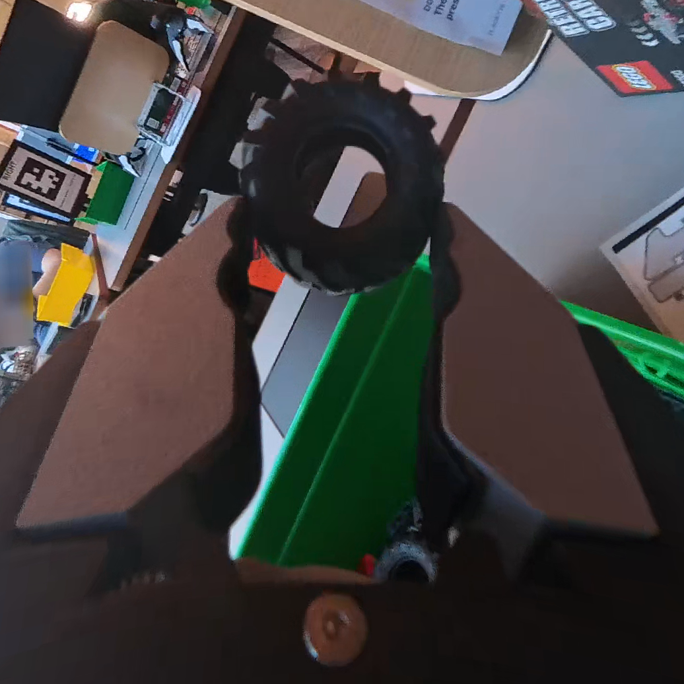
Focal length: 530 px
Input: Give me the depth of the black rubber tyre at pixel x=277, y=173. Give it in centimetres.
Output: 12.3 centimetres
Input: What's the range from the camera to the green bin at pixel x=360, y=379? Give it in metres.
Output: 0.305 metres
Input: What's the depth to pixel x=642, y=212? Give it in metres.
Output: 0.275 metres
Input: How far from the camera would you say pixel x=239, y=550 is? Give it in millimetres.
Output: 313 millimetres
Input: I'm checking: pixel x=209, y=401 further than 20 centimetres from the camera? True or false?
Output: false
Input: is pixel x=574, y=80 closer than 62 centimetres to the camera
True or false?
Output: true
